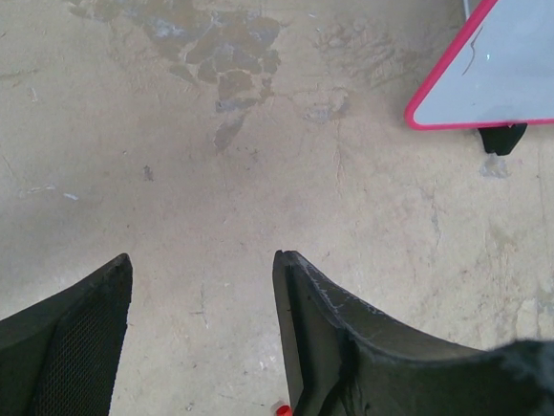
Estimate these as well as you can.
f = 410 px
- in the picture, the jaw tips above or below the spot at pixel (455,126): below
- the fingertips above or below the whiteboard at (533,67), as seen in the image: below
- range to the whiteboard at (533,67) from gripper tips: 28.1 cm
